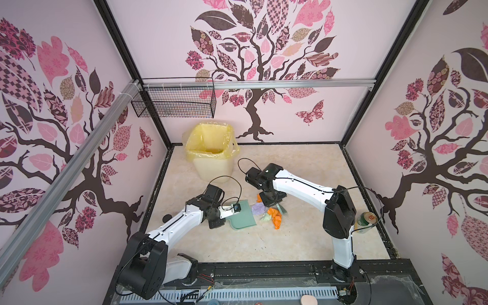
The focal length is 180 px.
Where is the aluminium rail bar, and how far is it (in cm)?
(130, 96), 81.2 cm
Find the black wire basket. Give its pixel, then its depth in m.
(170, 97), 0.957 m
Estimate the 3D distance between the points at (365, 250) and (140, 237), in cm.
89.5
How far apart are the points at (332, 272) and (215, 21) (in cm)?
111.7
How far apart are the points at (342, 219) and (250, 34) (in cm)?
79.2
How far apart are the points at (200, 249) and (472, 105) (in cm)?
109.1
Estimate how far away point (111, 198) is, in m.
0.76
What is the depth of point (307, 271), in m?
0.77
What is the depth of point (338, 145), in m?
1.23
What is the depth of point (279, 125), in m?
1.19
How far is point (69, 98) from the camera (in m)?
0.58
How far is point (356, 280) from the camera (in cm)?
73.3
